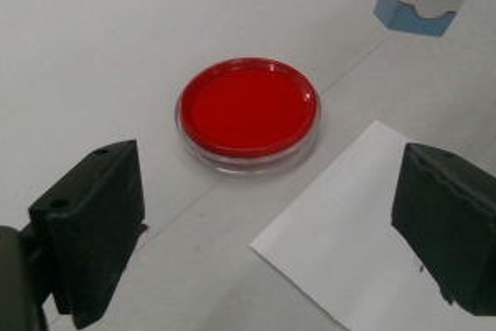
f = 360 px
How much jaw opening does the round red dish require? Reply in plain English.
About 75 millimeters across.
